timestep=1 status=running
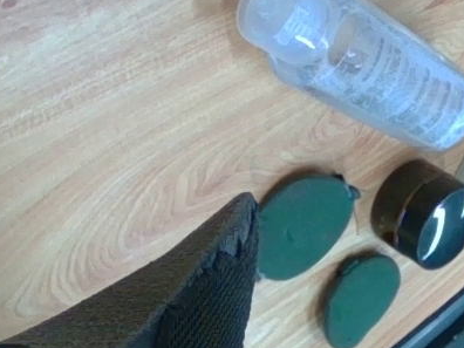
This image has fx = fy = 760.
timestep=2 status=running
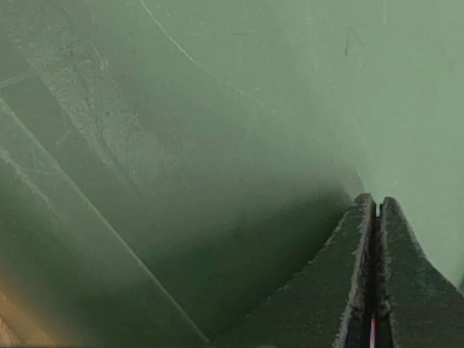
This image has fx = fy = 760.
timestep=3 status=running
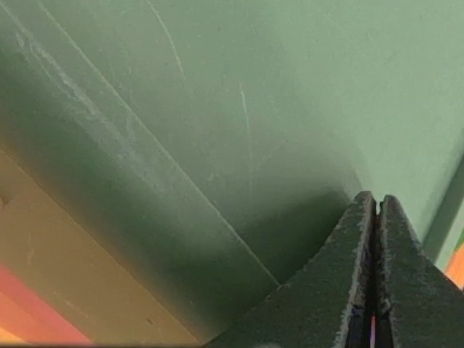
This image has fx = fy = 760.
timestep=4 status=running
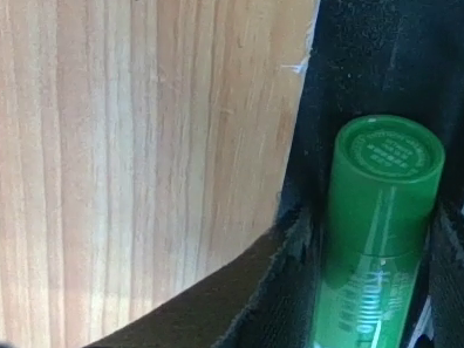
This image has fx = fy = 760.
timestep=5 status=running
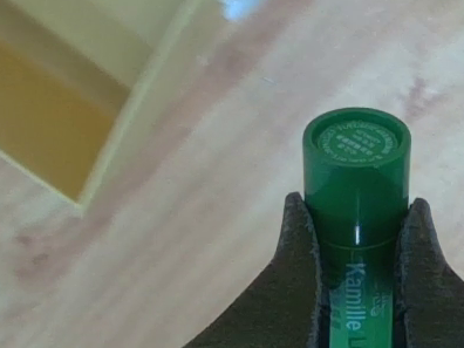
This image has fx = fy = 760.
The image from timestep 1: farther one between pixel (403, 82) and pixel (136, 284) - Pixel (403, 82).
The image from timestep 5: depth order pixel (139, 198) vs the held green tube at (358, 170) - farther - Pixel (139, 198).
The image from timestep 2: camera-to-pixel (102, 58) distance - 9.9 centimeters.
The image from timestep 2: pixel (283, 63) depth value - 12.4 centimeters.
